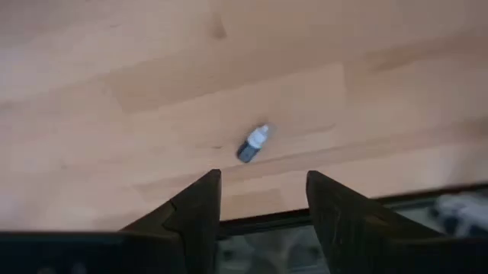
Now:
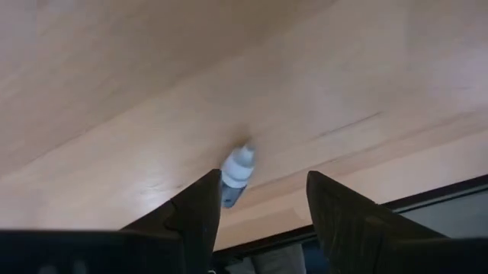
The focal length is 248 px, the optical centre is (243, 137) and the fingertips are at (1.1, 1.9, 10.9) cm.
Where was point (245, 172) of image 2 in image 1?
[263, 138]
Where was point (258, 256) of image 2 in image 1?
[253, 235]
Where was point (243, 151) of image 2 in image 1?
[264, 128]
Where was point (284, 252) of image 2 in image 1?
[276, 234]
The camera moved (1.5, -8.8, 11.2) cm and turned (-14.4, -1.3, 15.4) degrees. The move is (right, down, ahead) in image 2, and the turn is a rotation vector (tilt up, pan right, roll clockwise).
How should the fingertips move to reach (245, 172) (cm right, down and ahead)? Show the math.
Same point in image 1: (263, 138)
Lens distortion: small
Corrected for the turn = (263, 138) rotated by (14.4, 1.3, -15.4) degrees = (260, 69)
Disparity in y = 69 - 172 = -103 px
Pixels from centre = 69 - 137 = -68 px
Depth = (focal length · move down - pixels from centre · move ahead) / disparity = (248 · (-8.8) - (-68) · 11.2) / (-103) = (-2182.4 - (-761.6)) / (-103) = -1420.8 / (-103) = 13.8 cm
Right of the camera = (x - centre x) · depth / focal length = (245 - 243) · 13.8 / 248 = 0.1 cm
Down from the camera = (y - centre y) · depth / focal length = (172 - 137) · 13.8 / 248 = 1.9 cm
Offset = (right, down, depth) - fingertips = (0.1, 1.9, 13.8) - (1.1, 1.9, 10.9) = (-1.0, 0.0, 2.9) cm
Would the fingertips close on that exact spot? no
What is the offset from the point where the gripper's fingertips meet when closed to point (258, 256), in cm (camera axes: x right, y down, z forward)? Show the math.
Same point in image 1: (253, 235)
Lens distortion: small
Corrected for the turn = (253, 235) rotated by (14.4, 1.3, -15.4) degrees = (274, 163)
Disparity in y = 163 - 256 = -93 px
Pixels from centre = 163 - 137 = 26 px
Depth = (focal length · move down - pixels from centre · move ahead) / disparity = (248 · (-8.8) - 26 · 11.2) / (-93) = (-2182.4 - 291.2) / (-93) = -2473.6 / (-93) = 26.6 cm
Right of the camera = (x - centre x) · depth / focal length = (258 - 243) · 26.6 / 248 = 1.6 cm
Down from the camera = (y - centre y) · depth / focal length = (256 - 137) · 26.6 / 248 = 12.8 cm
Offset = (right, down, depth) - fingertips = (1.6, 12.8, 26.6) - (1.1, 1.9, 10.9) = (0.5, 10.9, 15.7) cm
Would the fingertips close on that exact spot? no
